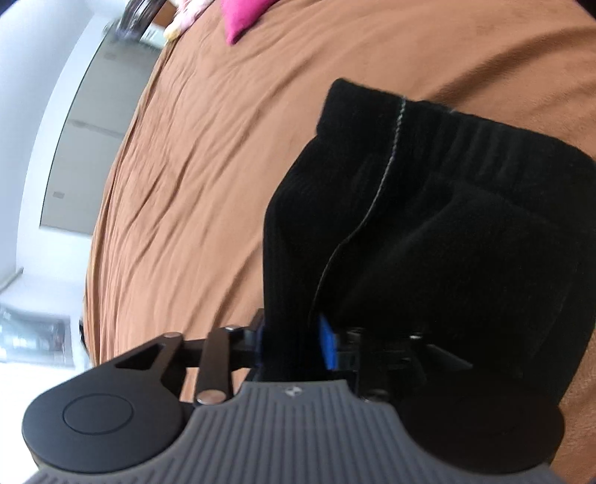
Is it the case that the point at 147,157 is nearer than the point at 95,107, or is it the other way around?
the point at 147,157

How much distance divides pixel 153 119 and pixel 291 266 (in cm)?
71.9

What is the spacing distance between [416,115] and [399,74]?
7.1 cm

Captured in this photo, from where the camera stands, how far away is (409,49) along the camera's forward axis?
144mm

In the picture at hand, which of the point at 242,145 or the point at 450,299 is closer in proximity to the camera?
the point at 450,299

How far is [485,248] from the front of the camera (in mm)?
91

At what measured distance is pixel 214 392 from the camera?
6.0 centimetres

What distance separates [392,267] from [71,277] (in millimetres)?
3711

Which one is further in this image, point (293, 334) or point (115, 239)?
point (115, 239)

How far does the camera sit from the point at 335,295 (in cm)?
13.0

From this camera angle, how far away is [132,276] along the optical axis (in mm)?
473

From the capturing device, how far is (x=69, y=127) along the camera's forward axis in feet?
6.953

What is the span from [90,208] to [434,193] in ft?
11.465

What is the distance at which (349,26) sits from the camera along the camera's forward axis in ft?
0.617

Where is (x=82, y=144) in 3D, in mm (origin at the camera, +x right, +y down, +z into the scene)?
(-2364, -1247, 2292)

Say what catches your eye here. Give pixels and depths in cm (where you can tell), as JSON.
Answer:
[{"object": "pink pillow", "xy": [242, 16]}, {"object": "orange-brown bedspread", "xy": [194, 156], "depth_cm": 35.5}]

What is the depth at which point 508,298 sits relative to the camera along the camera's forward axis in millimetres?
84

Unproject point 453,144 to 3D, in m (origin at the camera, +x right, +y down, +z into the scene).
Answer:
(0.070, -0.049, 0.102)
